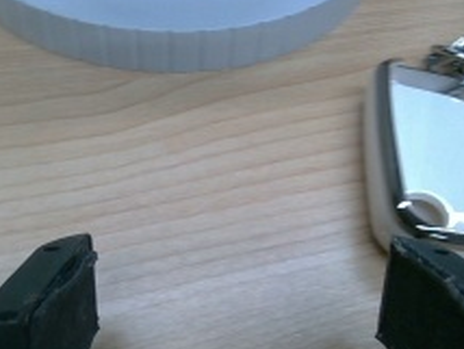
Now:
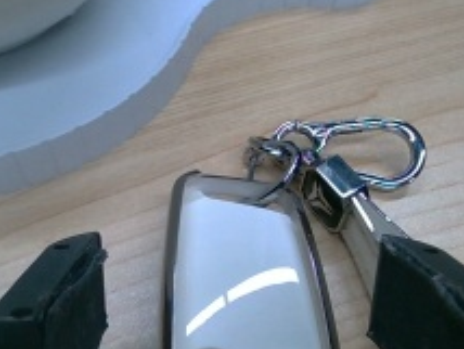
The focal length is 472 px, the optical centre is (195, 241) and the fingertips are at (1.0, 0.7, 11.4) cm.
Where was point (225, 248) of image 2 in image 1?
[424, 123]
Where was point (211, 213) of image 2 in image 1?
[408, 96]
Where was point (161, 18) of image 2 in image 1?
out of view
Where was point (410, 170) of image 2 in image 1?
out of view
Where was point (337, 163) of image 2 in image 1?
out of view
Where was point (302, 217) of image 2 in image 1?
out of view
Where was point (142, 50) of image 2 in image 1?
out of view
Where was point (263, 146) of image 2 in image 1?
[448, 49]
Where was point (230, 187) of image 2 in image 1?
[421, 80]
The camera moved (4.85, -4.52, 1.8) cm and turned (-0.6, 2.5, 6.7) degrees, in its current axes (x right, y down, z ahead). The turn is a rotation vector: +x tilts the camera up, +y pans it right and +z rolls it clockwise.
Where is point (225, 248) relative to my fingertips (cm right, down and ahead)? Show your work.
In image 1: (424, 123)
Lens distortion: small
Without the rotation = (424, 123) rotated by (0.6, -2.5, -6.7) degrees = (385, 96)
Shift in x = 385 − 225 = 160 px
Pixels from centre = 385 − 195 = 190 px
Depth = (focal length × move right − pixels from centre × move ahead) / shift = (472 × 4.85 − 190 × 1.8) / 160 = (2289.2 − 342) / 160 = 1947.2 / 160 = 12.2 cm
Right of the camera = (x − centre x) × depth / focal length = (225 − 195) × 12.2 / 472 = 0.8 cm
Down from the camera = (y − centre y) × depth / focal length = (248 − 241) × 12.2 / 472 = 0.2 cm
Offset = (right, down, depth) − fingertips = (0.8, 0.2, 12.2) − (1.0, 0.7, 11.4) = (-0.2, -0.5, 0.8) cm
Between the fingers? maybe
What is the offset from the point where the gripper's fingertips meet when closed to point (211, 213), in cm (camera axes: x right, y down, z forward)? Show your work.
In image 1: (408, 96)
Lens distortion: small
Without the rotation = (408, 96) rotated by (0.6, -2.5, -6.7) degrees = (366, 71)
Shift in x = 366 − 211 = 155 px
Pixels from centre = 366 − 195 = 171 px
Depth = (focal length × move right − pixels from centre × move ahead) / shift = (472 × 4.85 − 171 × 1.8) / 155 = (2289.2 − 307.8) / 155 = 1981.4 / 155 = 12.8 cm
Right of the camera = (x − centre x) × depth / focal length = (211 − 195) × 12.8 / 472 = 0.4 cm
Down from the camera = (y − centre y) × depth / focal length = (213 − 241) × 12.8 / 472 = -0.8 cm
Offset = (right, down, depth) − fingertips = (0.4, -0.8, 12.8) − (1.0, 0.7, 11.4) = (-0.6, -1.5, 1.4) cm
Between the fingers? no
